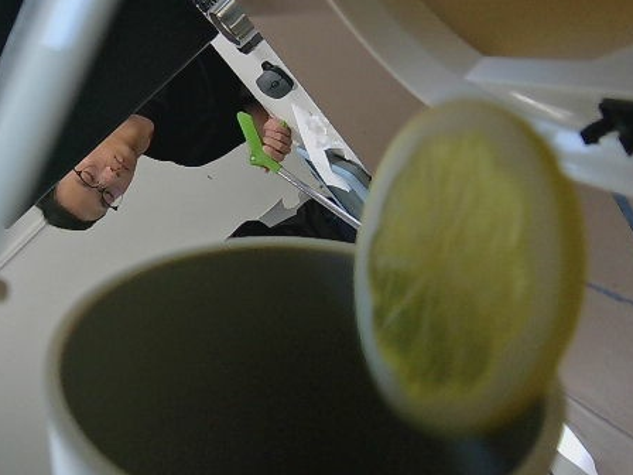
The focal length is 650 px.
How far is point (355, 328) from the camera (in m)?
0.15
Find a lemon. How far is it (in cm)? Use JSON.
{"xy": [468, 265], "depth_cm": 13.1}
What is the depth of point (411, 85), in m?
0.17
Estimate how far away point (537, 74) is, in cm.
14.4
